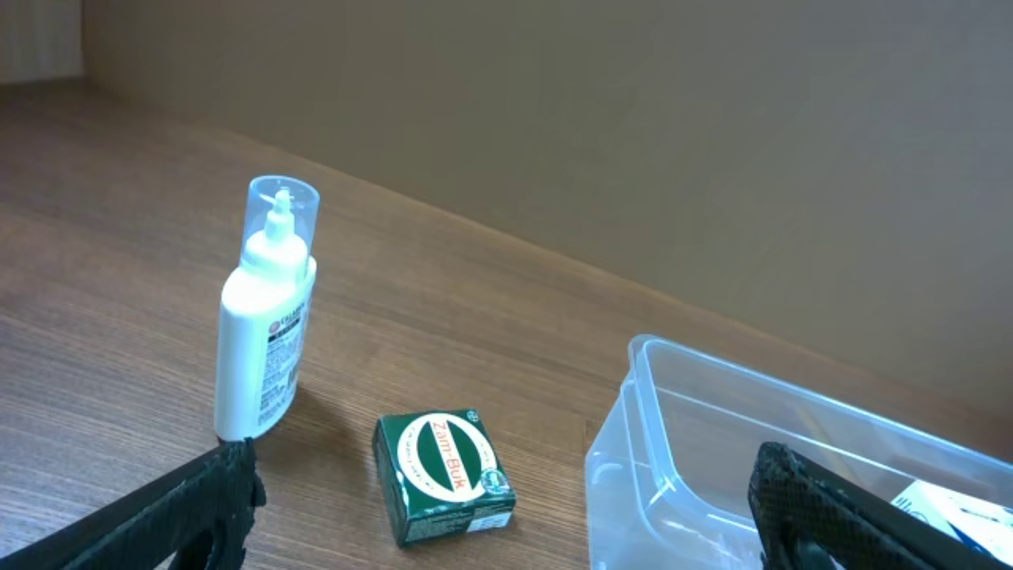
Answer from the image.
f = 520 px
Query: Estimate the true distance between the white bottle seen at (269, 285) and the green Zam-Buk box seen at (448, 493). [centimeters] Just the number.
Result: 13.3
Query: How wide is the green Zam-Buk box from the gripper's point of view? [centimeters] Just the number.
Result: 6.2
